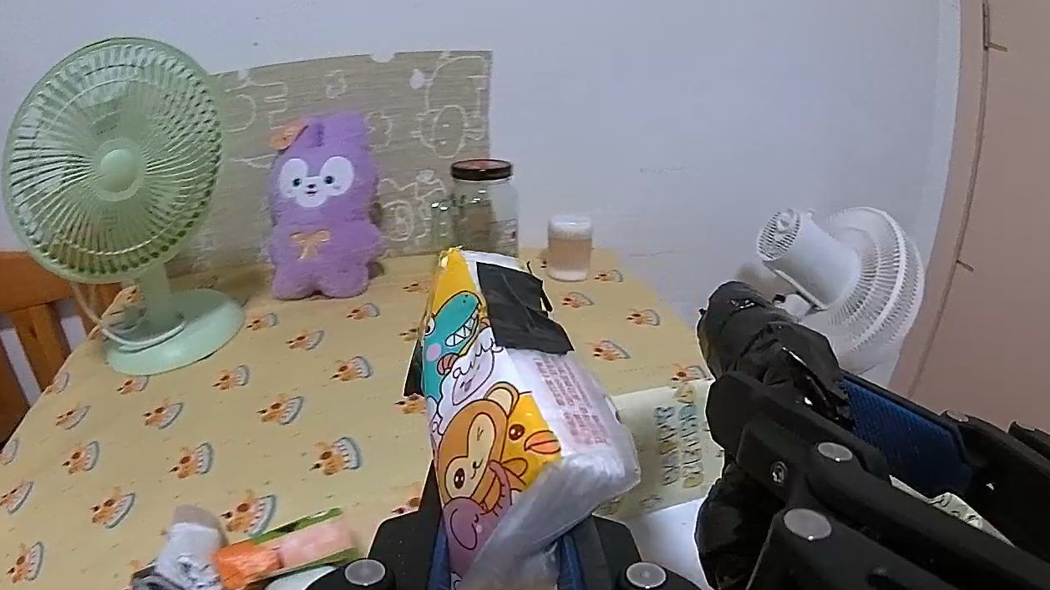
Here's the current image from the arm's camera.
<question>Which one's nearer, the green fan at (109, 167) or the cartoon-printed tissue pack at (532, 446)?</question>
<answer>cartoon-printed tissue pack</answer>
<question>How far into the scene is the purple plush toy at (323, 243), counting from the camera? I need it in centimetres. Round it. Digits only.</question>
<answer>54</answer>
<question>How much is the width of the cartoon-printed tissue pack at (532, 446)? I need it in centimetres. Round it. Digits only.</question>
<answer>4</answer>
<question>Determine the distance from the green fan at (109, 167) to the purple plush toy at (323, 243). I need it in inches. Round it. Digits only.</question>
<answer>11</answer>
